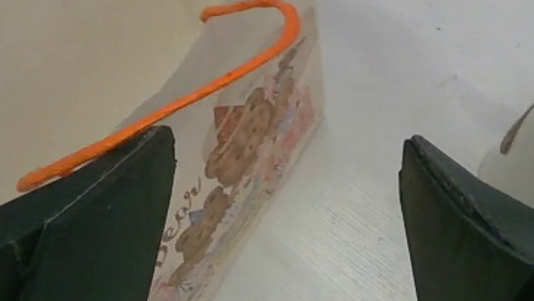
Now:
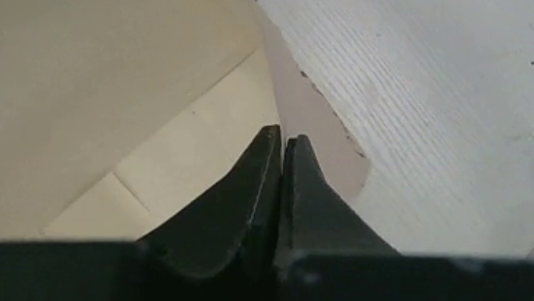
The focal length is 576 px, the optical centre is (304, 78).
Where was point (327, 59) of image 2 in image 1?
hidden
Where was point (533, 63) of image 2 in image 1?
[439, 28]
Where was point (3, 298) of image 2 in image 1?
on the gripper
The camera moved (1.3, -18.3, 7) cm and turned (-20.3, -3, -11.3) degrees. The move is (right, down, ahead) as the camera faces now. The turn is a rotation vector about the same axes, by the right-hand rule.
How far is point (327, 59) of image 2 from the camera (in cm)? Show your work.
Match in image 1: hidden, so can't triangulate
Estimated depth: about 40.4 cm
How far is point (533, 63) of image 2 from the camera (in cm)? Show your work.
Match in image 1: (439, 28)
Lens distortion: small
Without the rotation = (439, 28) rotated by (20.3, 3, 11.3) degrees = (515, -159)
Shift in y = -159 - 63 = -222 px
Pixels from centre = -159 - 78 = -237 px
Depth = (focal length * move down - pixels from centre * move ahead) / shift = (576 * (-18.3) - (-237) * 7) / (-222) = (-10540.8 - (-1659)) / (-222) = -8881.8 / (-222) = 40.0 cm
